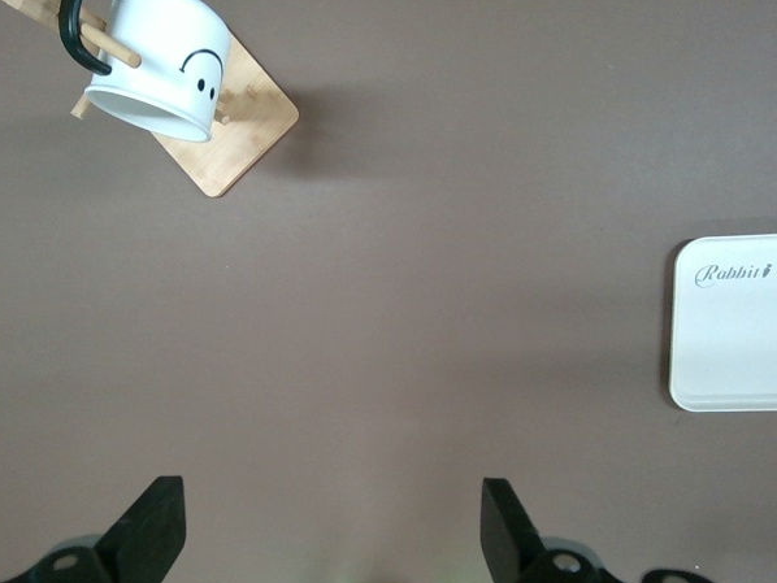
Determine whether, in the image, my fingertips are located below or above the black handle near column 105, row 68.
Below
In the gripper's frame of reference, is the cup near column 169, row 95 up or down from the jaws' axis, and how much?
0.198 m up
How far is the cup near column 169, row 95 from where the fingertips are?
About 0.310 m
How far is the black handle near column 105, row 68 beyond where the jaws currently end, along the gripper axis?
About 0.191 m
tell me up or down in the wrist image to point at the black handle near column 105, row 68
Up
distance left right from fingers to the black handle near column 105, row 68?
0.165 m left
